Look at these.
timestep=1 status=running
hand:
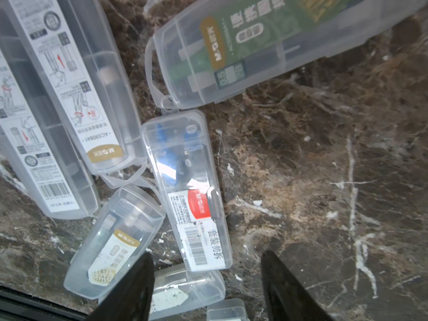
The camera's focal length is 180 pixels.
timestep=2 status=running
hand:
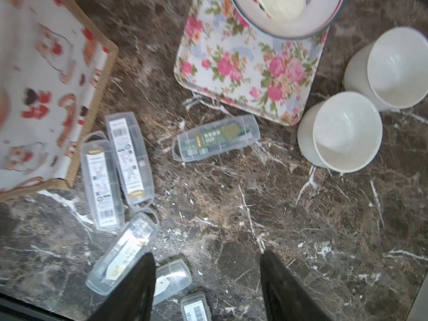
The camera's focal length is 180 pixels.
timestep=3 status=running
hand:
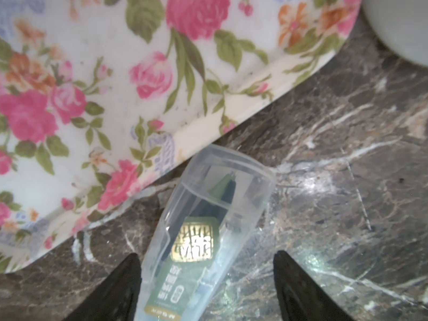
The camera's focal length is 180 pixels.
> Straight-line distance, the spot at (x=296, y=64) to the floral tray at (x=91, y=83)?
Approx. 9.0 centimetres.
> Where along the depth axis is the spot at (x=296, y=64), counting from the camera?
Approx. 7.5 centimetres.
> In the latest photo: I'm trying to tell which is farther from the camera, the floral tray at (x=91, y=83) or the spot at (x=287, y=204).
The spot at (x=287, y=204).
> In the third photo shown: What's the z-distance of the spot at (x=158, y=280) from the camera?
Approx. 9.9 centimetres.
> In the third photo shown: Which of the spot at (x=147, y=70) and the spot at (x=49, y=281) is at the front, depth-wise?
The spot at (x=147, y=70).
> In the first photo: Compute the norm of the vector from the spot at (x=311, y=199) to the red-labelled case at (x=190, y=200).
Approx. 9.6 centimetres.
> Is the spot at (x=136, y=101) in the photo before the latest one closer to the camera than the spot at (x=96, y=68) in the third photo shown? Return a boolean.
False
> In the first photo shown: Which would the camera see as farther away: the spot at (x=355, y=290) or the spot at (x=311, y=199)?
The spot at (x=355, y=290).
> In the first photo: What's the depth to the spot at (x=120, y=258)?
Approx. 15.0 centimetres.
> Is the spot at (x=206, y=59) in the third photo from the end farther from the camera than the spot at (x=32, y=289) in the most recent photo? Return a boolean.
False
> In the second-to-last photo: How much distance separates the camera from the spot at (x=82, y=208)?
Approx. 27.7 centimetres.
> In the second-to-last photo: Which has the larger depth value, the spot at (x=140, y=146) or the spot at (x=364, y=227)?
The spot at (x=364, y=227).
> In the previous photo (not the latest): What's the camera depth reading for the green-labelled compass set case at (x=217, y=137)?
Approx. 27.9 centimetres.
